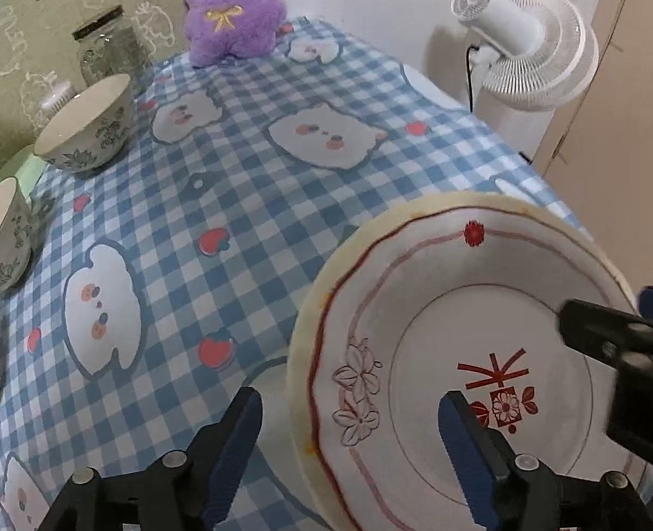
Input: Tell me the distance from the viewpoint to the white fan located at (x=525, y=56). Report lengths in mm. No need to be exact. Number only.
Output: 443
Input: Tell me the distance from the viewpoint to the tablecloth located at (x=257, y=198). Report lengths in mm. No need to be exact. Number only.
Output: 238
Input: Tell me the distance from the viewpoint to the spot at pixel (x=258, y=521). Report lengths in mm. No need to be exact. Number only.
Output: 133
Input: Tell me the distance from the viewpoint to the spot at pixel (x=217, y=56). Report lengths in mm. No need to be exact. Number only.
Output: 366
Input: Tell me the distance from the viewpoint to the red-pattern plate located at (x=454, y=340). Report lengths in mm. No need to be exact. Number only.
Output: 149
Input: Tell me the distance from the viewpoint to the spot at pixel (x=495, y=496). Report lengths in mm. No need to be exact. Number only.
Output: 58
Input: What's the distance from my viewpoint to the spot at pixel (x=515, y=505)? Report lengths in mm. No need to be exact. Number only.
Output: 54
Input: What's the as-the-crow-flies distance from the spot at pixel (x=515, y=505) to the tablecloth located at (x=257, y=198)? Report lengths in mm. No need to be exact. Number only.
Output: 231
